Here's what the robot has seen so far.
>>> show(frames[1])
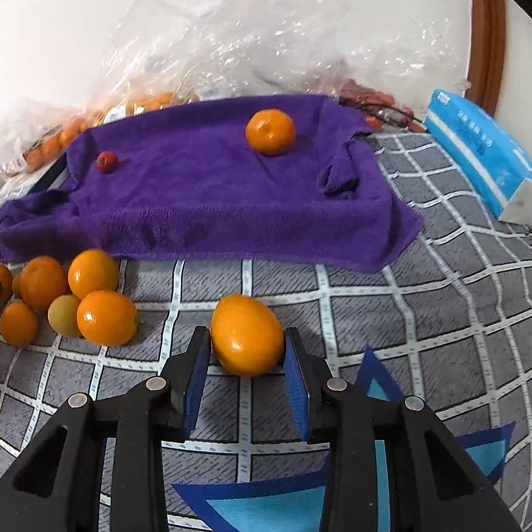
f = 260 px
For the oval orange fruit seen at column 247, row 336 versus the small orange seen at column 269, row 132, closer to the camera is the oval orange fruit.
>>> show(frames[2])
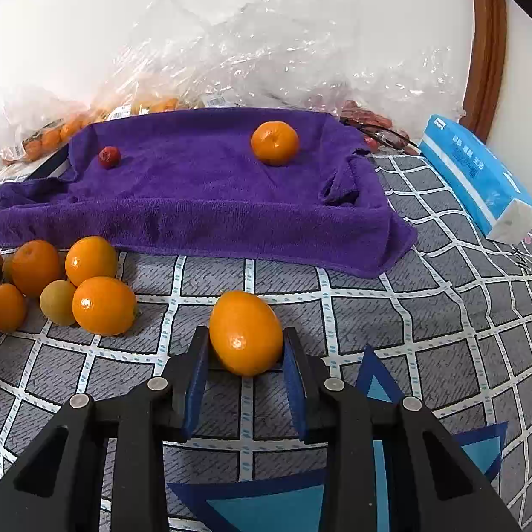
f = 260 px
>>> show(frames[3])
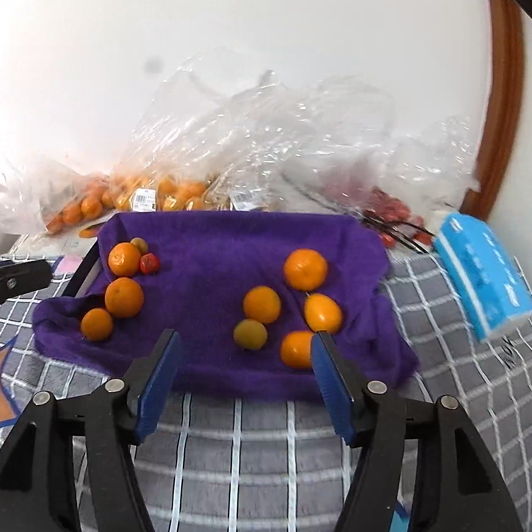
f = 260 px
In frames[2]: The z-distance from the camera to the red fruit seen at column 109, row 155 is 0.234 meters.
